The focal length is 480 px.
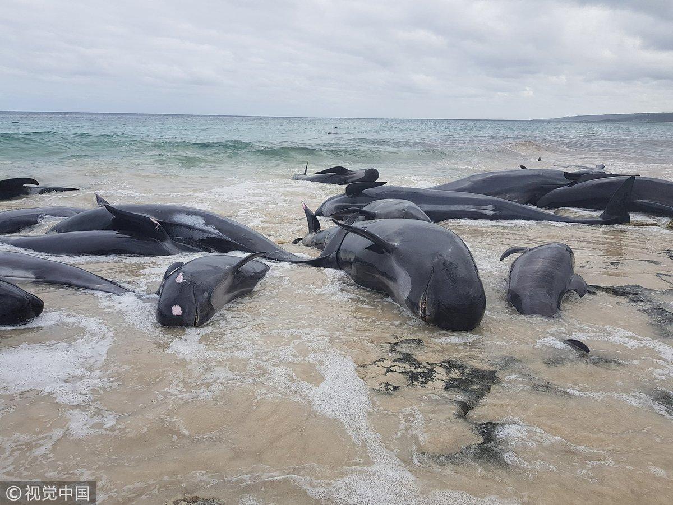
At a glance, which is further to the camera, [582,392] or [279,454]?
[582,392]

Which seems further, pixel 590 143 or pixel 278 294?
pixel 590 143

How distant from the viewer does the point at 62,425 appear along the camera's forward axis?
2.45m

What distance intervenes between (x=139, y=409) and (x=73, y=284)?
8.25 feet

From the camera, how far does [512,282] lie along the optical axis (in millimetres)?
4453

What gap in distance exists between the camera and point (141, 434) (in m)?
2.40

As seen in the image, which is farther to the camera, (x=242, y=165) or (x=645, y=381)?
(x=242, y=165)

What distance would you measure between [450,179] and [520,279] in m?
11.3

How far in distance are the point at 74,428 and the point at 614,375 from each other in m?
3.16

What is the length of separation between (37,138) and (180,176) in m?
16.8

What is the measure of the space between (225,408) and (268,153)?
22.6m

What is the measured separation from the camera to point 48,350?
128 inches

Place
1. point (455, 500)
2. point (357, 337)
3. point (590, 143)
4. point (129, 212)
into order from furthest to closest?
point (590, 143), point (129, 212), point (357, 337), point (455, 500)

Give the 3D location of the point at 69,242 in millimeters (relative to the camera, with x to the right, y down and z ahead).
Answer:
(-3263, -116, 5812)

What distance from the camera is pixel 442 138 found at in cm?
4344

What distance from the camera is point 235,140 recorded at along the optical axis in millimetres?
31688

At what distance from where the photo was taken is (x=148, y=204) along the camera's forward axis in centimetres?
640

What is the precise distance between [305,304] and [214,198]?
7.20 metres

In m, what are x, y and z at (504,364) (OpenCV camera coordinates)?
(1.12, 0.74, 3.17)

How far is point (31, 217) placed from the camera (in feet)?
24.0

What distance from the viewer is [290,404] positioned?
8.71 ft

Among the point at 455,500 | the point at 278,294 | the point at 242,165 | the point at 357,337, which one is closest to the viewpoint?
the point at 455,500

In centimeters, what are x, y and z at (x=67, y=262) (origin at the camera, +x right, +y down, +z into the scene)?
(-315, 11, 557)
